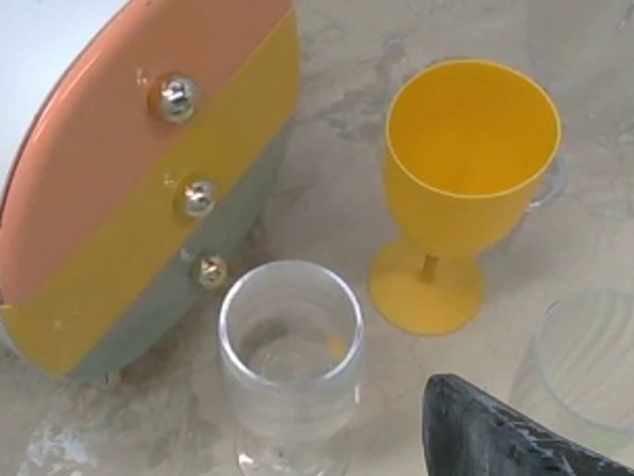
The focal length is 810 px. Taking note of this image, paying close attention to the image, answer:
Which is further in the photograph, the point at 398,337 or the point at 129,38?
the point at 398,337

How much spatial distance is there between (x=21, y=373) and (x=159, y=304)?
120mm

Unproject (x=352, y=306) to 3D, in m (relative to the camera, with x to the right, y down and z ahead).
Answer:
(0.014, 0.028, 0.337)

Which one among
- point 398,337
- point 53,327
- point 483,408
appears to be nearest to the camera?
point 483,408

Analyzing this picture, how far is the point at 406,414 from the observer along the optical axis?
1.637 ft

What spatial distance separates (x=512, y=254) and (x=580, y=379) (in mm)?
235

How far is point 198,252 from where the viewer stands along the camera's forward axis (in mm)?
471

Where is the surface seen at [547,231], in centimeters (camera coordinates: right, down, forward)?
(15.4, -0.4, 56.8)

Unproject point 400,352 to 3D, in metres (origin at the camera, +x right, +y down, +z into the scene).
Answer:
(0.051, 0.073, 0.520)

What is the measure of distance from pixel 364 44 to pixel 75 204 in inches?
14.64

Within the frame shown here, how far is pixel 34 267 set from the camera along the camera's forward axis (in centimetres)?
33.3

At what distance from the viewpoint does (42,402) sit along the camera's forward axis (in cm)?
49.5

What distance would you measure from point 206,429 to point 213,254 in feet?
0.35

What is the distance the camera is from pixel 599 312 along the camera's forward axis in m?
0.32

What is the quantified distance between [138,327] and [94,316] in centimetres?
5.5

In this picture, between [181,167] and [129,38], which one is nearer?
[129,38]

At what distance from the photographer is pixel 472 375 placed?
514 mm

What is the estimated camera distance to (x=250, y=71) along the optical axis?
41.9 centimetres

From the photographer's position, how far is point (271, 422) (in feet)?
1.18

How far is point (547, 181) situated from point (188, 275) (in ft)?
0.89

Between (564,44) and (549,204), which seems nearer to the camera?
(564,44)

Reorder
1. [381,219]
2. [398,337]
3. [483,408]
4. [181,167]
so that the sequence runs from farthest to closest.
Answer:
[381,219], [398,337], [181,167], [483,408]

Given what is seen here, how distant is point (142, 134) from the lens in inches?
14.05
